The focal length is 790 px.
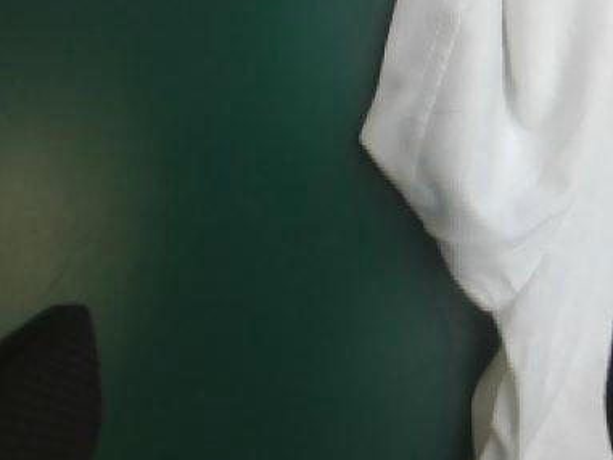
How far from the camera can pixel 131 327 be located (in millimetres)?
275

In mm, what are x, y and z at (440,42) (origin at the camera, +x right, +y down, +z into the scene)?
(44, -62, 257)

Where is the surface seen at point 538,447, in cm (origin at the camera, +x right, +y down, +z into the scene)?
(7.7, 7.2, 26.9)

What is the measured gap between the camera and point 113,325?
0.903ft

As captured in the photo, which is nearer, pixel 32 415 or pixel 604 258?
pixel 32 415

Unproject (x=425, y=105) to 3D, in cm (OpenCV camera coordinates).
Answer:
(3.9, -4.1, 25.6)

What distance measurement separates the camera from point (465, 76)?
0.842 ft

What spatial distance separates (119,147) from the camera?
0.884 ft

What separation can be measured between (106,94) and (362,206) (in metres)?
0.09

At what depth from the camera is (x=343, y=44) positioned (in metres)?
0.26

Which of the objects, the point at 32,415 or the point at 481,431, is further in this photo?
the point at 481,431

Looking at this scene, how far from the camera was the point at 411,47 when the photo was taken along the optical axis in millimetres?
257

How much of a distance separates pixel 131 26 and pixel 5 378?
0.19m

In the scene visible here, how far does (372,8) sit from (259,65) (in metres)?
0.04

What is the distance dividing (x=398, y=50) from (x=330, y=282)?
8.1 centimetres

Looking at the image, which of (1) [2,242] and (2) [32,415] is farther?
(1) [2,242]

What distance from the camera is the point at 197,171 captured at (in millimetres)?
269

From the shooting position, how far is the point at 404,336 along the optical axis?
27.0 centimetres

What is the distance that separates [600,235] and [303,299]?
10.1 cm

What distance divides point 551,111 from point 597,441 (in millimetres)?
110

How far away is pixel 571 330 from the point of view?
0.26 m
